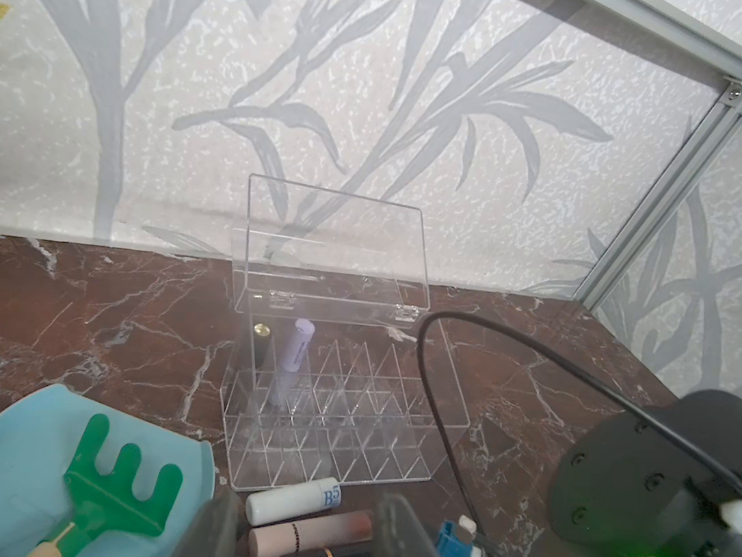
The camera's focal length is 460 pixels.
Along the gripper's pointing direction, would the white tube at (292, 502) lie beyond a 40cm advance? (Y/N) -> N
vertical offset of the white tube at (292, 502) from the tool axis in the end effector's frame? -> down by 19.6cm
